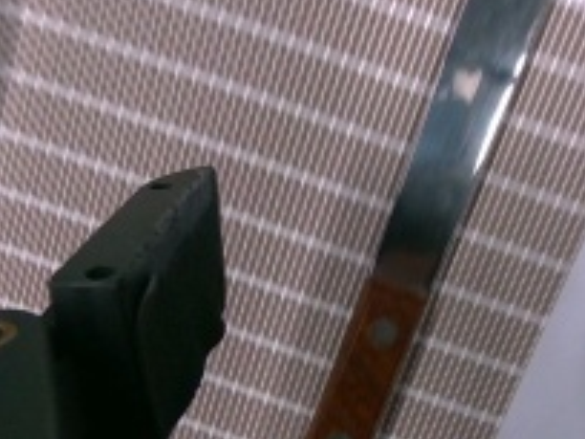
How far does the camera sit from the striped mat located at (196, 64)? No need to be exact. Answer in a sentence.
=> It's 131 mm away.
Give me the direct distance from the point at (18, 150) to the knife located at (417, 222). No need to be exact. Tell me briefly.
=> Just about 86 mm.
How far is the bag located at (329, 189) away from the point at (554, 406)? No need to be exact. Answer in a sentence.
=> I don't see any bag in this image.
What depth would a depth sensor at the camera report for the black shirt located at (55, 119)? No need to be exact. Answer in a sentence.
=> I can't spot any black shirt.
